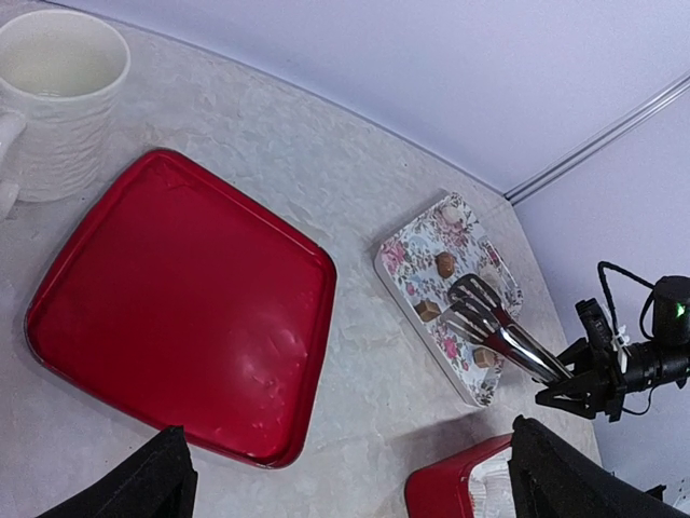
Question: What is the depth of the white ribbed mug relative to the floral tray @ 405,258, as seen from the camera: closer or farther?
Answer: Closer

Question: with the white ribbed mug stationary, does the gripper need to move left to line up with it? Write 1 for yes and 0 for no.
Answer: 1

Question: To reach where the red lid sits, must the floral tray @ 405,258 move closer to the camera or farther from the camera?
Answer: Closer

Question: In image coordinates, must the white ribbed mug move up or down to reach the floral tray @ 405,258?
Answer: Down

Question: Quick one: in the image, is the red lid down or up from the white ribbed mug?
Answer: Down

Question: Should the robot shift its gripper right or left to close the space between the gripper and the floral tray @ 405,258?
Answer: Right

